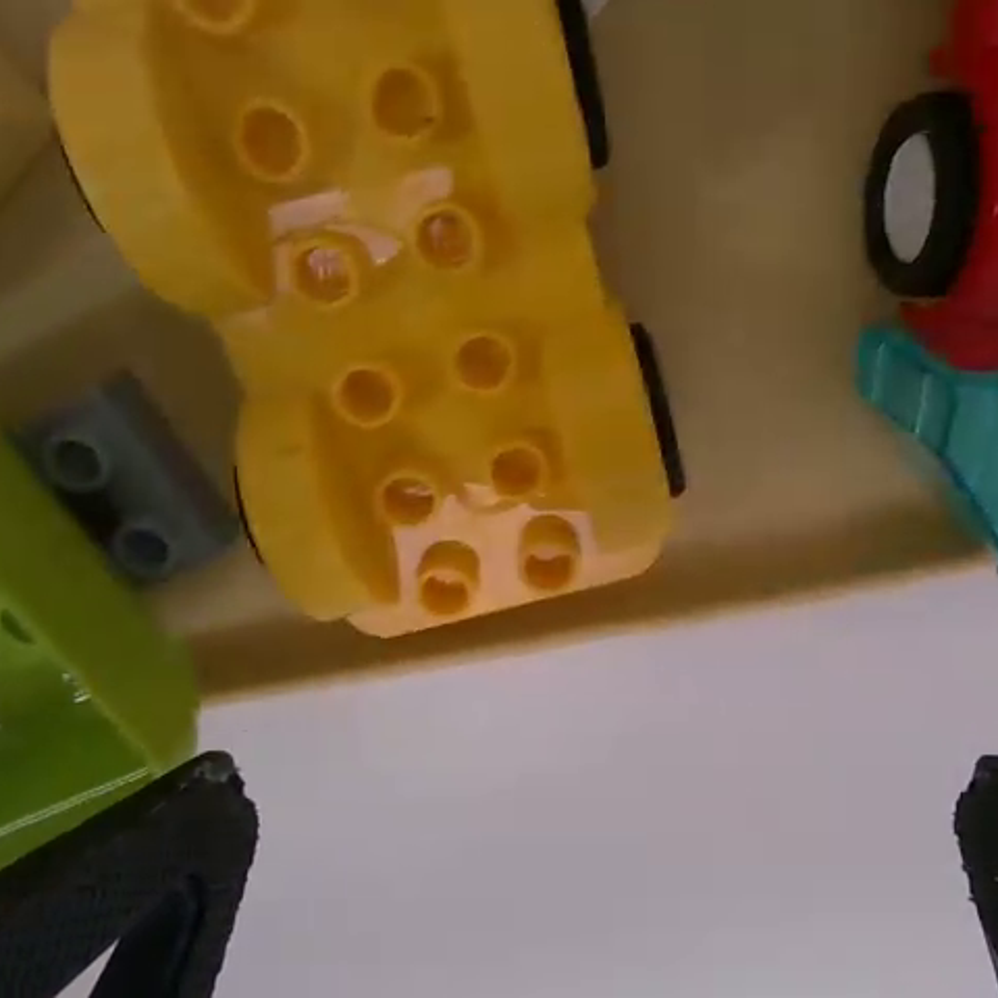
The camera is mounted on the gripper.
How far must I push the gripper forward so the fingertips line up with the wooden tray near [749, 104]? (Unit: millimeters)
65
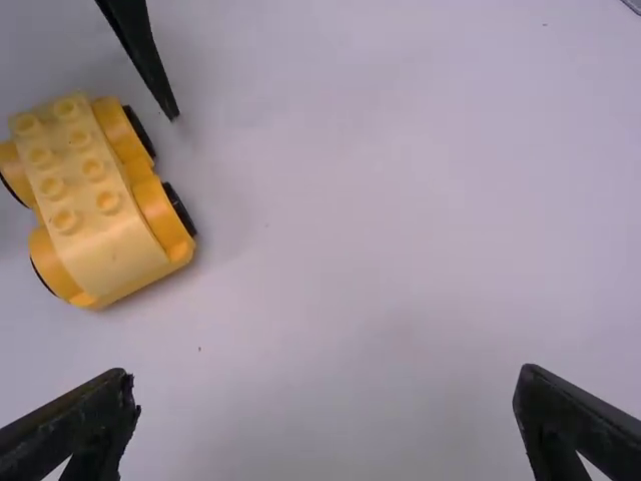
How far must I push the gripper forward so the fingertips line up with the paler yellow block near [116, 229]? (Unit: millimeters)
63
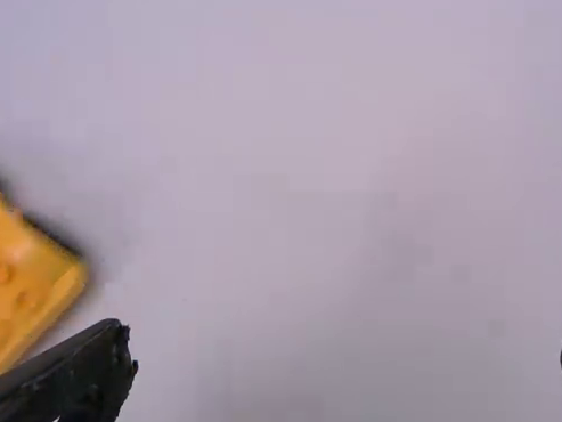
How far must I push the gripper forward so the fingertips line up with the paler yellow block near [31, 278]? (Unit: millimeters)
64
